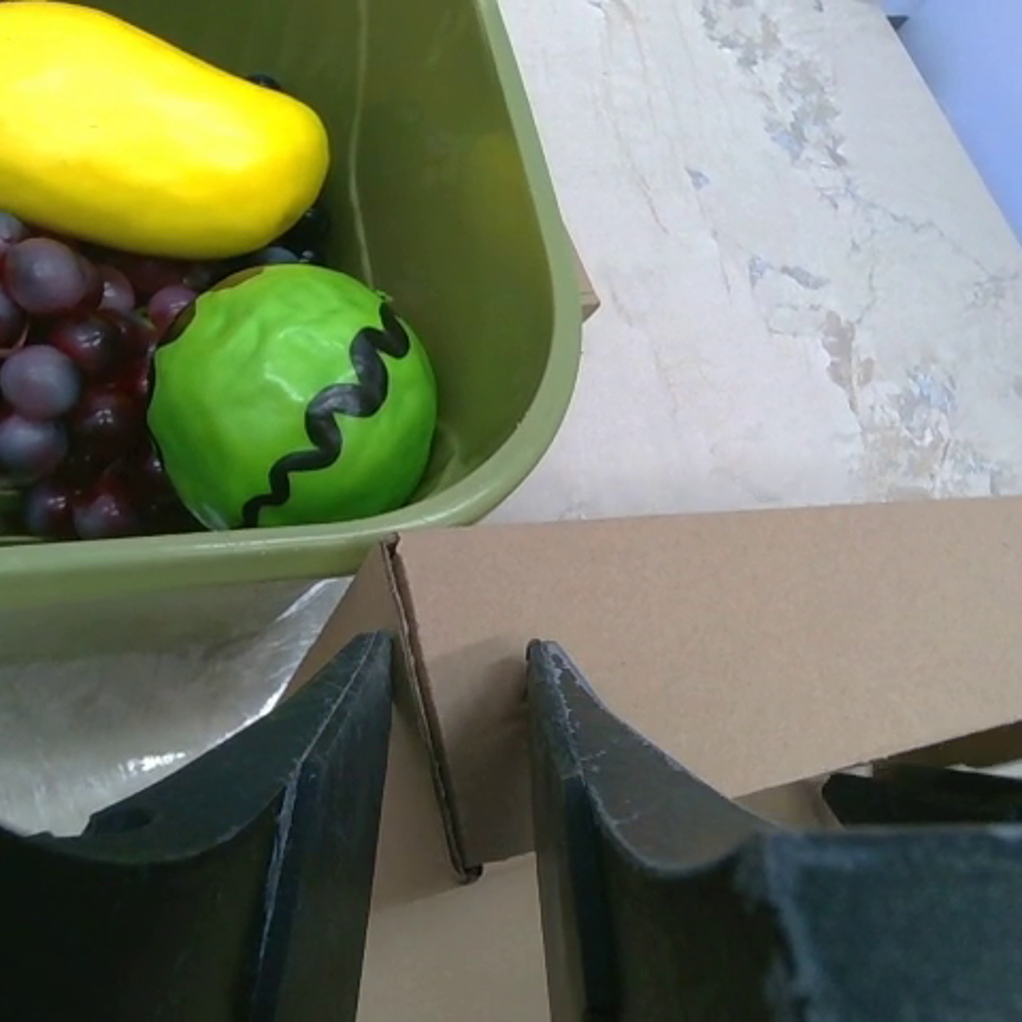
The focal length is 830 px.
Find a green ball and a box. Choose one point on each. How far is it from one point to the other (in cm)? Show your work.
Green ball: at (292, 403), depth ≈ 20.6 cm
Box: at (784, 648), depth ≈ 17.4 cm
Offset across the image ≈ 12.5 cm
Depth offset = 20.6 - 17.4 = 3.2 cm
Total distance = √(offset across the image² + depth offset²) = √(12.5² + 3.2²) = 12.9 cm
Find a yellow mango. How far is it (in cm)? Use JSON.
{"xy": [47, 111], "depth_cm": 22.2}
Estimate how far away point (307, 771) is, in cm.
8.6
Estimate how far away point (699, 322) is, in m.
0.477
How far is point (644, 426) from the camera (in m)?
0.430
